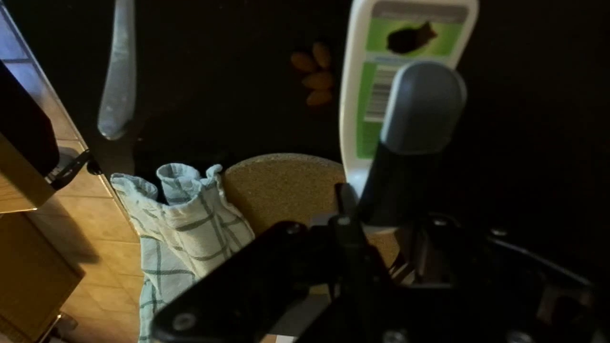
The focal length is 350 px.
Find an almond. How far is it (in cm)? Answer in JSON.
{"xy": [301, 60], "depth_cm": 22.0}
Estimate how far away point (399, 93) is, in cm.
10.8
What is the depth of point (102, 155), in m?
0.301
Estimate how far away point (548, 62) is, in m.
0.200
